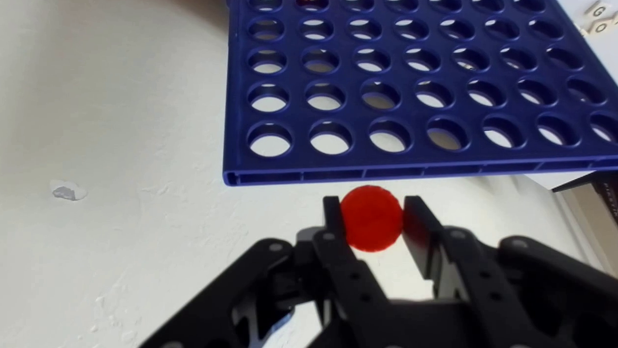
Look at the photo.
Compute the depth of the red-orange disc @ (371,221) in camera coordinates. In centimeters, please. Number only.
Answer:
16.3
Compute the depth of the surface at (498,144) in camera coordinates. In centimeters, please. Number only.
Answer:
20.9
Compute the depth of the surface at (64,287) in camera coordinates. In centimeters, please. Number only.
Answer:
21.5
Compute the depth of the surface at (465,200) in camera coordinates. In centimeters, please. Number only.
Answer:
72.5
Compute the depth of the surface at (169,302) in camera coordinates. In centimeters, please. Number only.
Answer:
24.7
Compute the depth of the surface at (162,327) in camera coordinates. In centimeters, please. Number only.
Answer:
8.6
